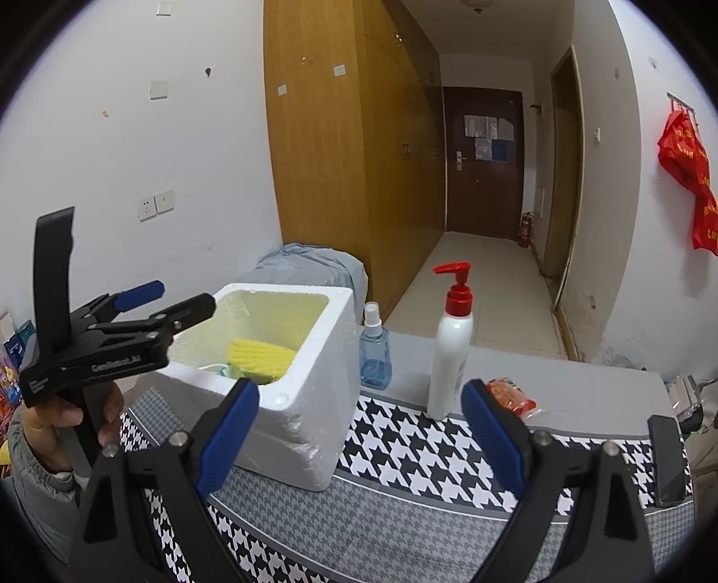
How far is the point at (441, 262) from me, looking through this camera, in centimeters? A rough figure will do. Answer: roughly 266 cm
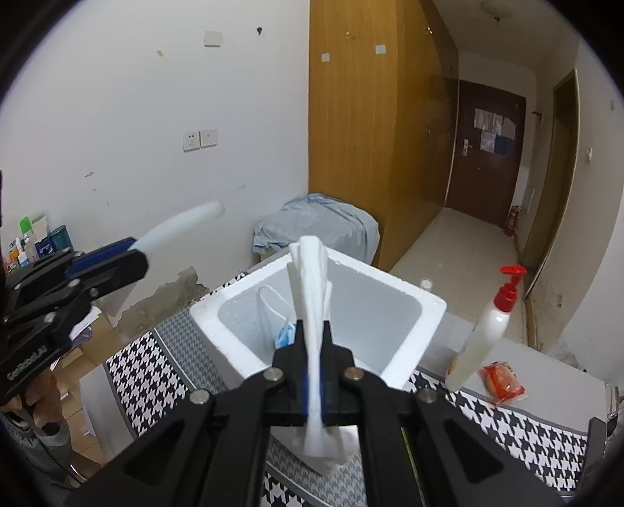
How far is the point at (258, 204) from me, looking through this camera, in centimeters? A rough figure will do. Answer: roughly 133 cm
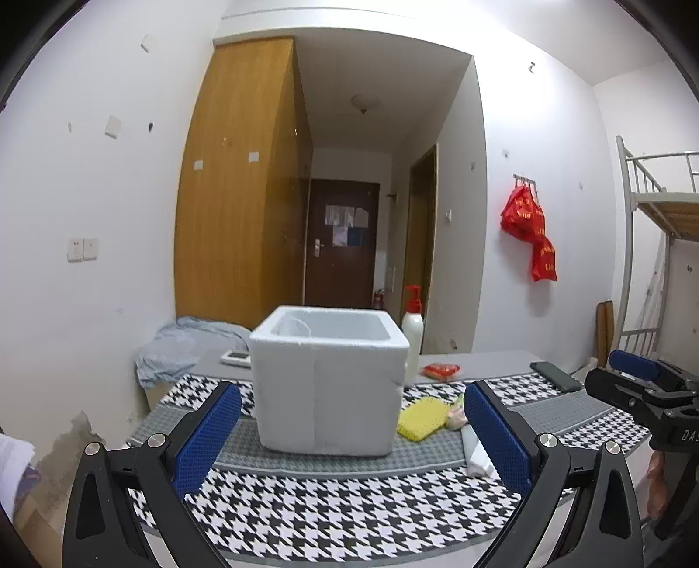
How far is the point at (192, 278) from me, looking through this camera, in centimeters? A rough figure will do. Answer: roughly 141 cm
